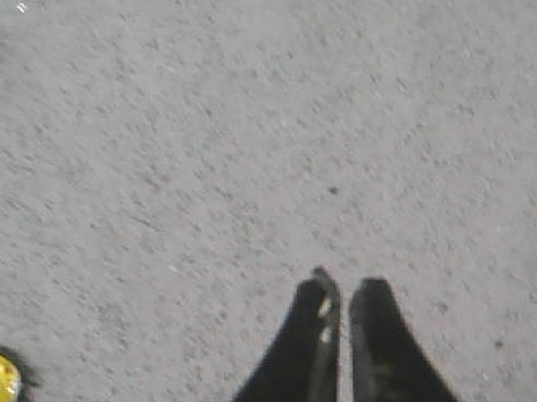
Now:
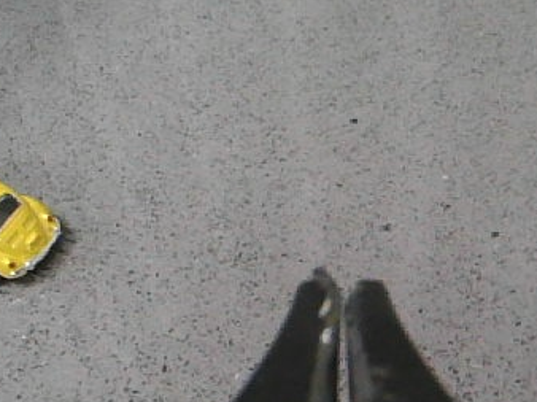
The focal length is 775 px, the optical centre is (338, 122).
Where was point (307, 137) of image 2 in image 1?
[283, 217]
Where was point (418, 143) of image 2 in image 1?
[406, 217]
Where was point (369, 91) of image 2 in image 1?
[347, 145]
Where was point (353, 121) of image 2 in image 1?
[332, 190]
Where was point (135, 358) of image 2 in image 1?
out of view
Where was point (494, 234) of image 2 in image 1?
[496, 340]
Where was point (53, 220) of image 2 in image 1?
[10, 368]
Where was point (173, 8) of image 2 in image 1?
[113, 34]
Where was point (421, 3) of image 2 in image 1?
[397, 10]
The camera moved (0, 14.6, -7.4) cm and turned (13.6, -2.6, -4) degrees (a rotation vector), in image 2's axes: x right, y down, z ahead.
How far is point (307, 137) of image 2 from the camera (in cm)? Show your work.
In image 1: (283, 217)
Lens distortion: small
Without the rotation = (283, 217) rotated by (-13.6, 2.6, 4) degrees = (303, 409)
Parallax in y = 409 - 137 = 272 px
Pixels from centre = 409 - 122 = 287 px
Depth = (focal length × move down - pixels from centre × move ahead) / parallax = (775 × 14.6 - 287 × (-7.4)) / 272 = (11315 - (-2123.8)) / 272 = 13438.8 / 272 = 49.4 cm
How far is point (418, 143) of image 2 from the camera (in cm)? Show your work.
In image 1: (406, 217)
Lens distortion: small
Without the rotation = (406, 217) rotated by (-13.6, 2.6, 4) degrees = (433, 420)
Parallax in y = 420 - 143 = 277 px
Pixels from centre = 420 - 122 = 298 px
Depth = (focal length × move down - pixels from centre × move ahead) / parallax = (775 × 14.6 - 298 × (-7.4)) / 277 = (11315 - (-2205.2)) / 277 = 13520.2 / 277 = 48.8 cm
